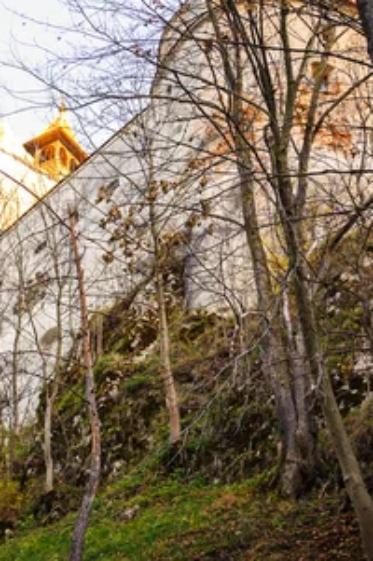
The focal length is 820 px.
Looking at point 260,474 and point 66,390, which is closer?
point 260,474

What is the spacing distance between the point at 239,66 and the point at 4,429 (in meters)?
11.6

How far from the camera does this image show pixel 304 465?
9.36 meters

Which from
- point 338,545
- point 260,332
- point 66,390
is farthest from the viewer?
point 66,390

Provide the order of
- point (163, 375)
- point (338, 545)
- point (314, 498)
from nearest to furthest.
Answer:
point (338, 545)
point (314, 498)
point (163, 375)

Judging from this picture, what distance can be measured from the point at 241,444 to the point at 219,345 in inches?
106

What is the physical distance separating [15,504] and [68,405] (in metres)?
2.40

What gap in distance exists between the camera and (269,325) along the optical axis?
472 cm

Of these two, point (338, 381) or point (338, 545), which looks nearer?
point (338, 545)

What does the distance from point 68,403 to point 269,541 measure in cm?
971

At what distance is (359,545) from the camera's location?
731 cm

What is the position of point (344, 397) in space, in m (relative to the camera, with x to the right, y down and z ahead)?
(2.09, 1.56, 11.05)

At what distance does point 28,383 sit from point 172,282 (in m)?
4.99

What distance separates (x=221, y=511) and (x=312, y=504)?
139 centimetres

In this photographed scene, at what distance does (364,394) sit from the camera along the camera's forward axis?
10.9 m

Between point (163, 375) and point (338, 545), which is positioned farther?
point (163, 375)

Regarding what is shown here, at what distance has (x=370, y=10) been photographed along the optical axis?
3.95 m

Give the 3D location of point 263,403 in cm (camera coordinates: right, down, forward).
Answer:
(110, 175, 1182)

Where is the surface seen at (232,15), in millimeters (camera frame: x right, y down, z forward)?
(426, -2472, 7556)

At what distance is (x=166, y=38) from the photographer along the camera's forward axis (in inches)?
301

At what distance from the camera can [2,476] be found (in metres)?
16.7

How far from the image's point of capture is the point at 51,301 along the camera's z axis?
2040 cm

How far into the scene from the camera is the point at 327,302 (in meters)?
13.0
